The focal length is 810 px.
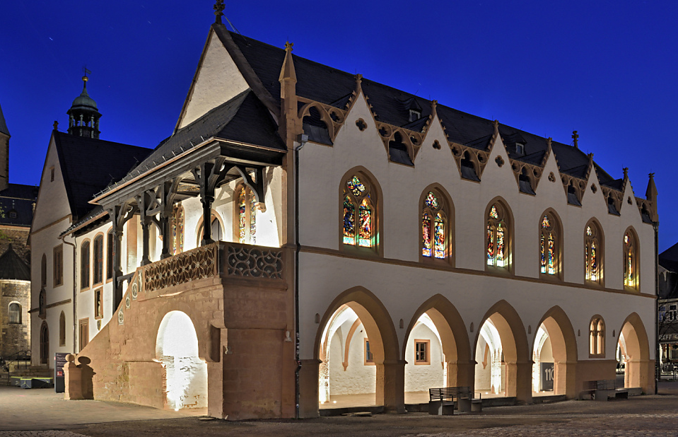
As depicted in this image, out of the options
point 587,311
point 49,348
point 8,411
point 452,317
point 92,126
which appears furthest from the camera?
point 92,126

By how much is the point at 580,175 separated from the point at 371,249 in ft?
41.8

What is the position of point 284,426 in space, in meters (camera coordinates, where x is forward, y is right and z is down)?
(18.59, -1.25, 4.75)

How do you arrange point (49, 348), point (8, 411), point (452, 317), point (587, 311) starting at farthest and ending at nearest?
point (49, 348) → point (587, 311) → point (452, 317) → point (8, 411)

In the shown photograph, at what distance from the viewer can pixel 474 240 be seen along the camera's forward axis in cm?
2716

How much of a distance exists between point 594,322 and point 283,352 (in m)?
16.2

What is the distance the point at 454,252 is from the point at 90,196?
797 inches

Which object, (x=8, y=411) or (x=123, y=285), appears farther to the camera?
(x=123, y=285)

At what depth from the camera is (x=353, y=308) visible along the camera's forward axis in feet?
79.4

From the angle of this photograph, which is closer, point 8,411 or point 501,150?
point 8,411

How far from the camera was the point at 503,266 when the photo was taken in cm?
2856

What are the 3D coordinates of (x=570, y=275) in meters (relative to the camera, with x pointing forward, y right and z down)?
(30.97, 8.78, 2.16)

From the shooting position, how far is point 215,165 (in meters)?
20.8

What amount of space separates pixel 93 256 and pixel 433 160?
16503 mm

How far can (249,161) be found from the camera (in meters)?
21.4

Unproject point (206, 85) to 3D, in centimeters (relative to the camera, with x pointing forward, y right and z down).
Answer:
(2658, -432, -433)

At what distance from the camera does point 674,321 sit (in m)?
69.1

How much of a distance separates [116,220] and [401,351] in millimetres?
10415

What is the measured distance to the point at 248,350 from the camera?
2030 cm

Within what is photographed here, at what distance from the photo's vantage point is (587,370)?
3113 cm

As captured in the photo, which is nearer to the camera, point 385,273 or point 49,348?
point 385,273

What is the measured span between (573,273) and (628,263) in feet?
16.6

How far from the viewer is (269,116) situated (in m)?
22.9
